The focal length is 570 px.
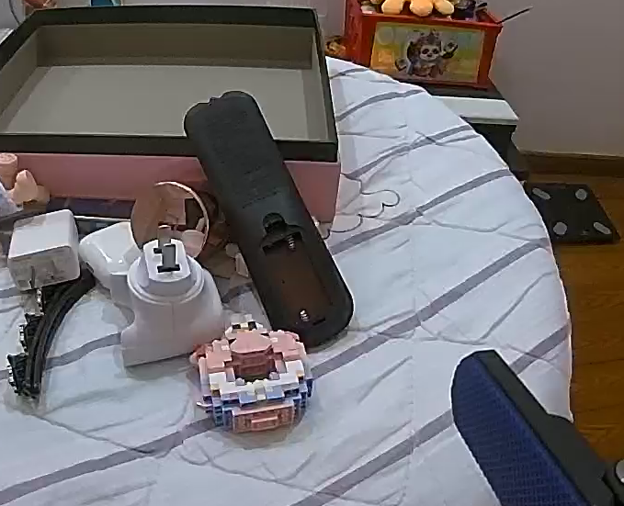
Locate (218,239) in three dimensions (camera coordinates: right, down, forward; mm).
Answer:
(-52, -8, 313)

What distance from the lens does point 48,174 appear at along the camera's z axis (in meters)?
0.337

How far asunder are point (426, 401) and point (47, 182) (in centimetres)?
26.8

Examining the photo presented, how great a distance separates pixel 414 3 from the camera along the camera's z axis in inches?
43.21

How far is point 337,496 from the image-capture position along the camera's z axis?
235mm

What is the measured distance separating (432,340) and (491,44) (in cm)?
104.2

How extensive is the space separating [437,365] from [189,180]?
0.607 ft

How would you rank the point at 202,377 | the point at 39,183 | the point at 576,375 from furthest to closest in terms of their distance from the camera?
the point at 576,375
the point at 39,183
the point at 202,377

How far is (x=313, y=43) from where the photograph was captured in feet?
1.679

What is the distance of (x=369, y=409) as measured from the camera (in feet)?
0.888

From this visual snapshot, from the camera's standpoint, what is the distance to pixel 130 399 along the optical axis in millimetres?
260

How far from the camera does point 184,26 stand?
1.641 feet

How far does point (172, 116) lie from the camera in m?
0.446

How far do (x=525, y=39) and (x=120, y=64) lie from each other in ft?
4.072

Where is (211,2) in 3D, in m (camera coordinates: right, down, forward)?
(-0.228, -0.601, 1.253)

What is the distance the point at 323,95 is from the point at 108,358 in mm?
234

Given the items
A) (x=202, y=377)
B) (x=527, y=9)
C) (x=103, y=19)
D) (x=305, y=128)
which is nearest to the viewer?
(x=202, y=377)

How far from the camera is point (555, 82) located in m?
1.496

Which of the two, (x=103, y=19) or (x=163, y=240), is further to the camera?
(x=103, y=19)

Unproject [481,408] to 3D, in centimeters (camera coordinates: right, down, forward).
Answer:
(3.4, 3.1, 10.7)

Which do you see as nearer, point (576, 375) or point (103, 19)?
point (103, 19)

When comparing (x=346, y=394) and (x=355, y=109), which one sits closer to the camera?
(x=346, y=394)
